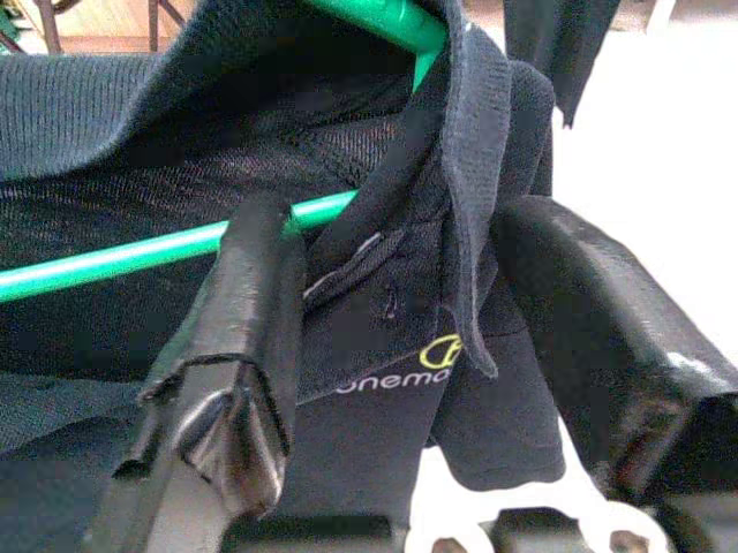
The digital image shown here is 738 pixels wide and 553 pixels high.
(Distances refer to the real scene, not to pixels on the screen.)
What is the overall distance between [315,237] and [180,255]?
0.030 metres

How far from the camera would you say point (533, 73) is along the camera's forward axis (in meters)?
0.114

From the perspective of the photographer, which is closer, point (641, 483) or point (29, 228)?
point (641, 483)

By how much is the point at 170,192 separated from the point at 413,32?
0.067 m

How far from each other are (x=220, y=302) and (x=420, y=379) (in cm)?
13.8

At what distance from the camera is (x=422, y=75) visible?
0.310 ft

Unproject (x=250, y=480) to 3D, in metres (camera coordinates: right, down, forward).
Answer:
(-0.017, 0.029, 0.063)

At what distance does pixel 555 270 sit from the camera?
0.075m

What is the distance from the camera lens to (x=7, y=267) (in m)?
0.110

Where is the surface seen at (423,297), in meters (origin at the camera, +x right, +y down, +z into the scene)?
(0.013, 0.007, 0.118)

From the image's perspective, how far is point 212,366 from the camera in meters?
0.058

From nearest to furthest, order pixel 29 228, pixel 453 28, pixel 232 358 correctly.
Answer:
1. pixel 232 358
2. pixel 453 28
3. pixel 29 228

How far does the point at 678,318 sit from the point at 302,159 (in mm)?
85

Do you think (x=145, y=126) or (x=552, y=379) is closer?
(x=552, y=379)

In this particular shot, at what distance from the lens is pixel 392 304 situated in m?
0.117

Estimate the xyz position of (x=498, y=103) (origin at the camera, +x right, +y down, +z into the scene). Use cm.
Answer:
(2.4, -3.1, 8.7)

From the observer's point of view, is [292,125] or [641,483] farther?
[292,125]

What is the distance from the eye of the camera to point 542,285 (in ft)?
0.261

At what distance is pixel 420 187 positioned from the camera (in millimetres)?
101

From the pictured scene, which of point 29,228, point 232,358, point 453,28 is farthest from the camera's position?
point 29,228

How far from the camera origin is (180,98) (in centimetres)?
9.5

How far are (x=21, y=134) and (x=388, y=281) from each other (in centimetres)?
8.8

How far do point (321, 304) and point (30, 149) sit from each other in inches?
2.85
